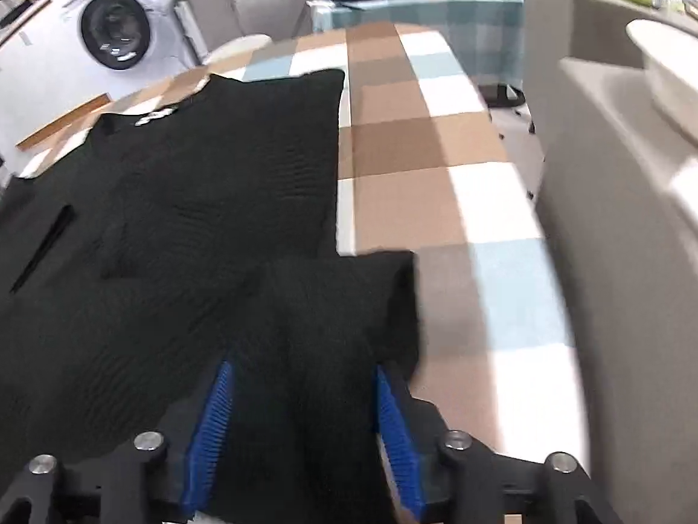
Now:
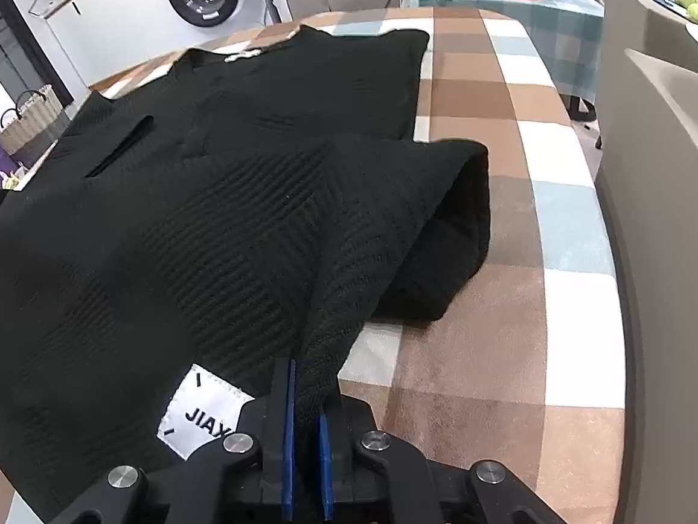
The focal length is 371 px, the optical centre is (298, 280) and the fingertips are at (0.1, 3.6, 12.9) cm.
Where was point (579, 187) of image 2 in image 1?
[524, 241]
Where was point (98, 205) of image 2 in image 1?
[30, 325]
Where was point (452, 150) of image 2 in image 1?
[379, 264]
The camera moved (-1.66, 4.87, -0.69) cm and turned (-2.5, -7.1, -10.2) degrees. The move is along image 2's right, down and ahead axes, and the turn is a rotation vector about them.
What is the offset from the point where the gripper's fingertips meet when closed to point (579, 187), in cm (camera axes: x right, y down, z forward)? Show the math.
Same point in image 1: (524, 241)
Lens distortion: too large to triangulate
Depth ≈ 16.4 cm
Right of the camera ≈ 16.3 cm
Down from the camera ≈ -5.4 cm
From the fingertips = (right, down, depth) − fingertips = (16.3, -5.4, 16.4) − (0.1, 3.6, 12.9) = (16.2, -9.0, 3.5) cm
Would closing now pinch that exact spot? no
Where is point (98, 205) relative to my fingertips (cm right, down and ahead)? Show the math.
Same point in image 1: (30, 325)
Lens distortion: too large to triangulate
Depth ≈ 24.7 cm
Right of the camera ≈ -15.2 cm
Down from the camera ≈ -5.7 cm
From the fingertips = (right, down, depth) − fingertips = (-15.2, -5.7, 24.7) − (0.1, 3.6, 12.9) = (-15.3, -9.3, 11.8) cm
Would closing now pinch that exact spot? no
